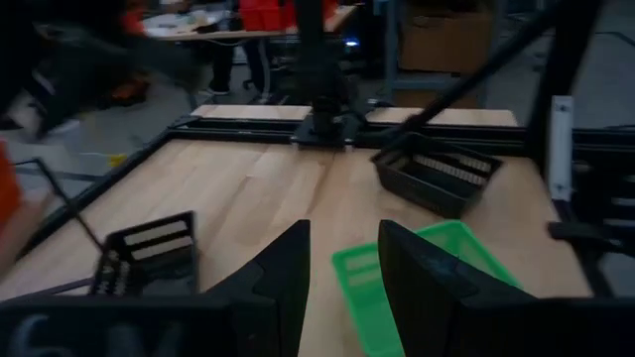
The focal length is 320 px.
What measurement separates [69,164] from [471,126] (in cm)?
289.7

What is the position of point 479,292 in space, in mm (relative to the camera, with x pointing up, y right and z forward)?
(-21, 31, 61)

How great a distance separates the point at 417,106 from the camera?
2177 mm

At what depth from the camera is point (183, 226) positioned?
1.398 feet

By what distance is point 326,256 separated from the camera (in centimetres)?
41.0

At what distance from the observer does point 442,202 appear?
42.8cm

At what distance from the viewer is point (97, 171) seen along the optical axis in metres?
2.333

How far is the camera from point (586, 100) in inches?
98.45

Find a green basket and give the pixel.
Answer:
(371, 296)

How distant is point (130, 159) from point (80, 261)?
10.02 inches

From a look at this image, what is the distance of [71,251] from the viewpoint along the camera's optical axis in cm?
46.2

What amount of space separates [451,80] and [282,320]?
2.331m

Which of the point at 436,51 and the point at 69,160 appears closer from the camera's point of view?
the point at 436,51

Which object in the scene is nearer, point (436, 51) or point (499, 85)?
point (436, 51)

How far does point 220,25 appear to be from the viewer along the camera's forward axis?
2.191 m

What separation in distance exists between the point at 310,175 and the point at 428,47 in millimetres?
1902

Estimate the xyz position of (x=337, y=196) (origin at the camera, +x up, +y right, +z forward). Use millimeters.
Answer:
(-23, 28, 505)
